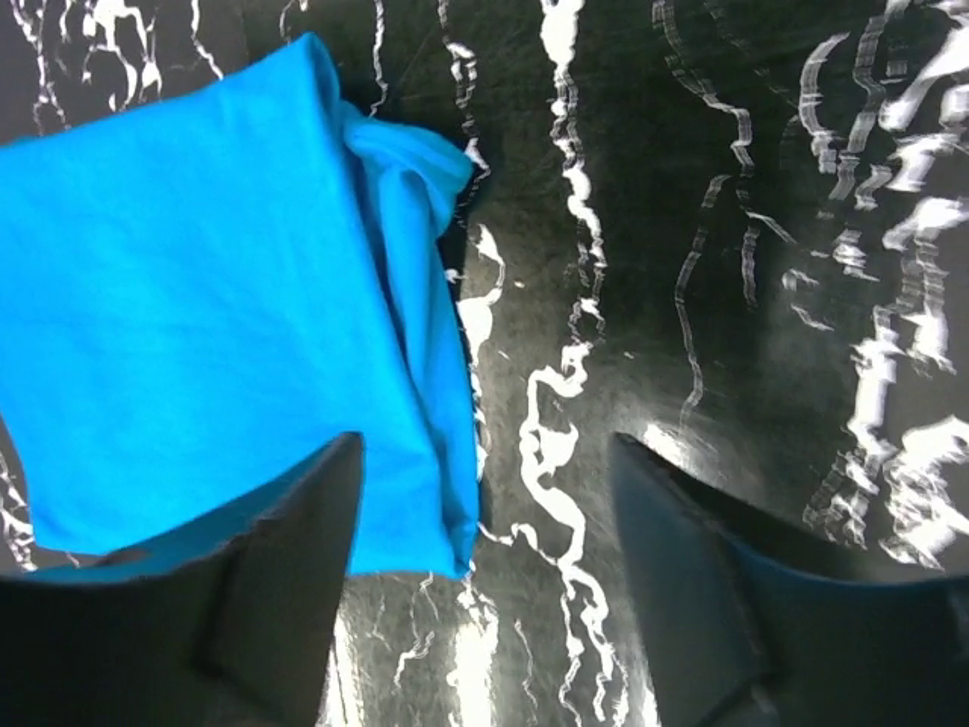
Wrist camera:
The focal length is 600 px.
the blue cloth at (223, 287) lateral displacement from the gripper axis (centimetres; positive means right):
-11
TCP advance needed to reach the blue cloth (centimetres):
10
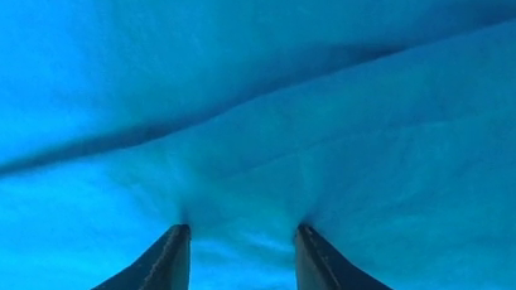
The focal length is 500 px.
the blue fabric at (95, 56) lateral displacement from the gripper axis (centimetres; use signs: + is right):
-4
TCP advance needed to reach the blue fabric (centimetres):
2
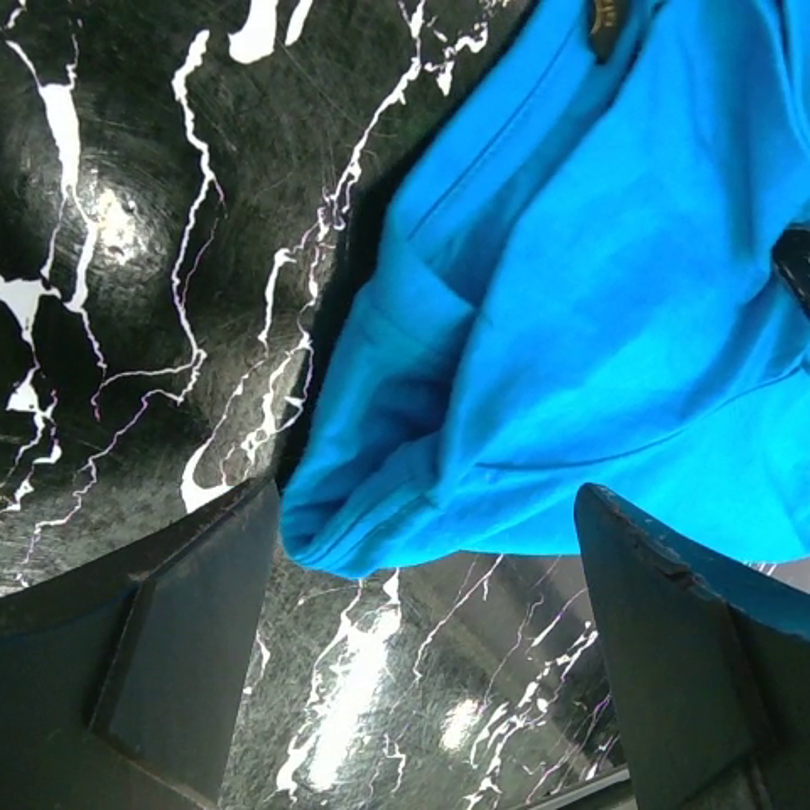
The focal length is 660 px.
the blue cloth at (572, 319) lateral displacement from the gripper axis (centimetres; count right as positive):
4
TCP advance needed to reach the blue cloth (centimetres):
6
